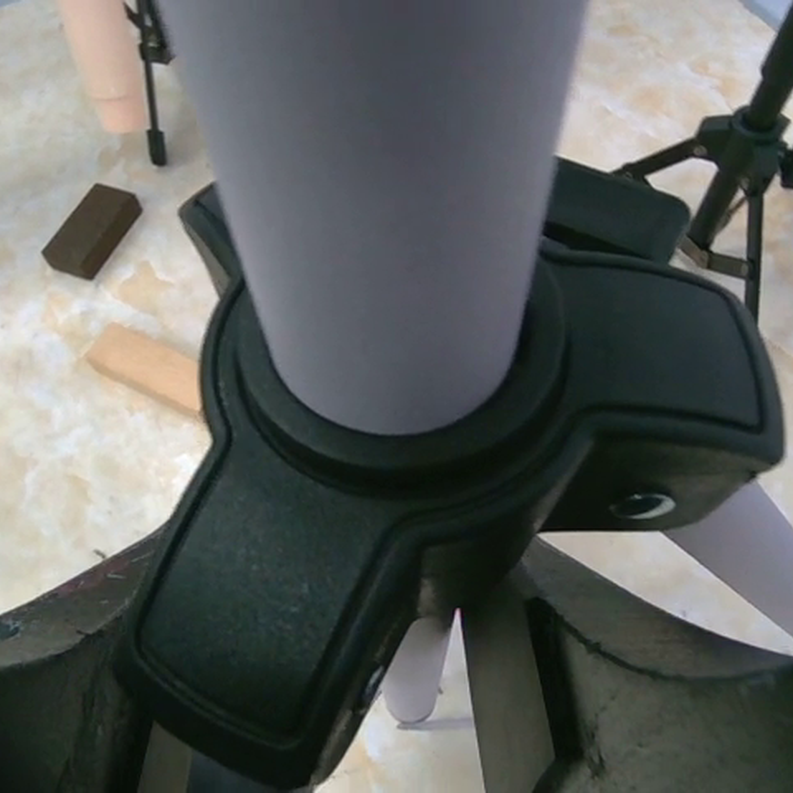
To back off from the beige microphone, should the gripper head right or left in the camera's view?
Right

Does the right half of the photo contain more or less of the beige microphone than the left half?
Less

